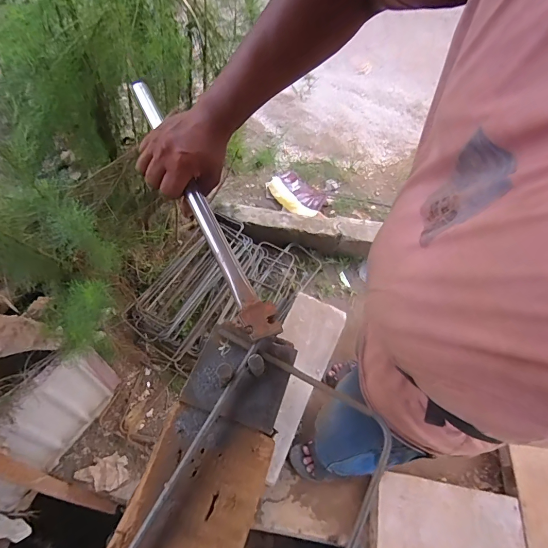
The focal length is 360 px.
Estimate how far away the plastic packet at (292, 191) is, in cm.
169.0
